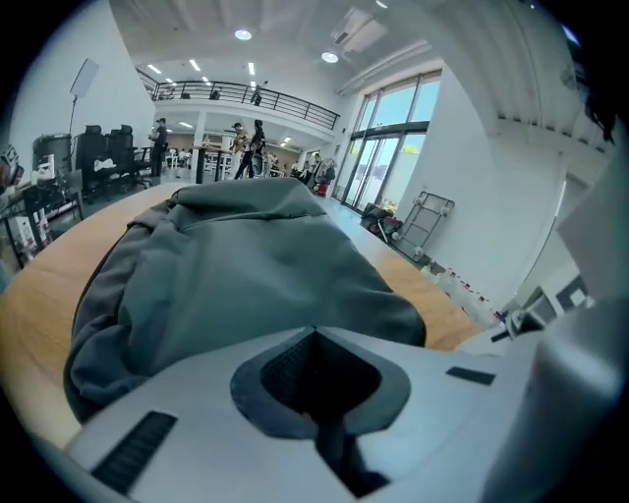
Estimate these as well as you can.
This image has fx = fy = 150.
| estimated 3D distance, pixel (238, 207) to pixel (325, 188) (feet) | 19.5 |
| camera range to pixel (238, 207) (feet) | 0.6 |
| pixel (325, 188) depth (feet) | 18.2 |
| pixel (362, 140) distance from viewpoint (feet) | 13.3 |
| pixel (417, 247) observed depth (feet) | 6.8 |
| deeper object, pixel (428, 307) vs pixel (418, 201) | pixel (418, 201) |
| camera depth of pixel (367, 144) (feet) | 13.2 |
